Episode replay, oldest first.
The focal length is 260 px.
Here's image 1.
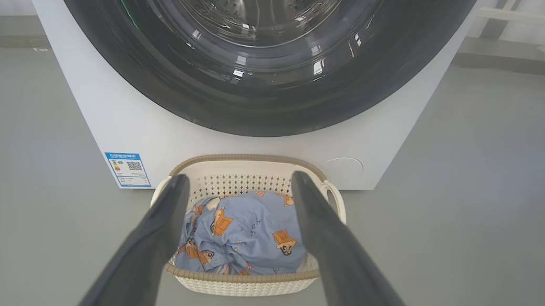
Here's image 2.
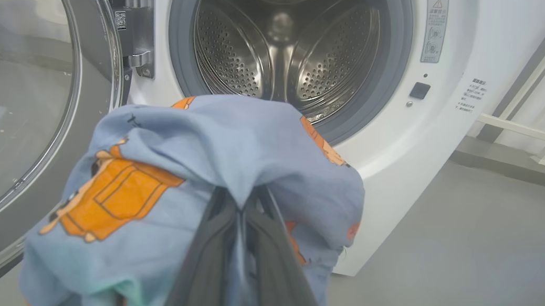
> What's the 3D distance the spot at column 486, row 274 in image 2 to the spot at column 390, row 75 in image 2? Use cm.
about 72.0 cm
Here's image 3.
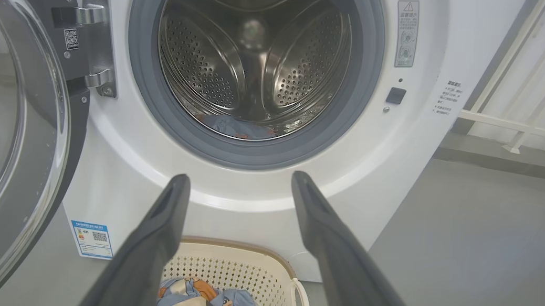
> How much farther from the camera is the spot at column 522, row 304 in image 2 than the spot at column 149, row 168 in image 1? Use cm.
21.0 cm
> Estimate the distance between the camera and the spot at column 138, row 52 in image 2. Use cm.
about 31.9 cm
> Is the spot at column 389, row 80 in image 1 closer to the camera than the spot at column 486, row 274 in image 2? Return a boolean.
true
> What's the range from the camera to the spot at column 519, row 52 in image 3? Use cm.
about 119.9 cm
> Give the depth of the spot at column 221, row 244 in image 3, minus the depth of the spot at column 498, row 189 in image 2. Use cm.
-72.1 cm
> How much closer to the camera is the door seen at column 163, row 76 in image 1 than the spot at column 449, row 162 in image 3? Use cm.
100.6 cm
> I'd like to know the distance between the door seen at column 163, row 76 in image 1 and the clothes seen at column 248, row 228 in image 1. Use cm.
about 28.2 cm
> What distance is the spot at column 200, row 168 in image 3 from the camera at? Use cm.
about 40.7 cm
